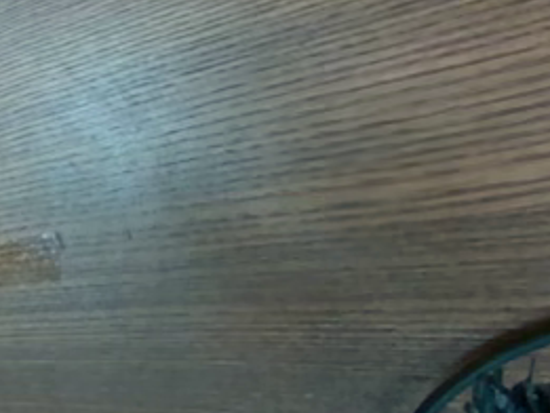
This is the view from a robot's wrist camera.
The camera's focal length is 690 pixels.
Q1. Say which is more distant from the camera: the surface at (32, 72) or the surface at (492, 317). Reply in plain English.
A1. Between the surface at (32, 72) and the surface at (492, 317), the more distant from the lens is the surface at (32, 72).

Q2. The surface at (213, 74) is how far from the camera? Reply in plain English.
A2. In camera coordinates, the surface at (213, 74) has a depth of 19.9 cm.

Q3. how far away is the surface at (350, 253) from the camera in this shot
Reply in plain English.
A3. The surface at (350, 253) lies at roughly 18.2 cm from the camera.

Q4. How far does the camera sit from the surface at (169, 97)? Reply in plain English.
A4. From the lens, the surface at (169, 97) is about 20.6 cm away.

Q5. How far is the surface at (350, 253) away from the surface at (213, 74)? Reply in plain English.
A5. The distance separating the surface at (350, 253) and the surface at (213, 74) is roughly 6.5 cm.

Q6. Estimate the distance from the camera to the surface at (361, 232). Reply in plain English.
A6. From the look of it, the surface at (361, 232) is 18.1 cm from the camera.

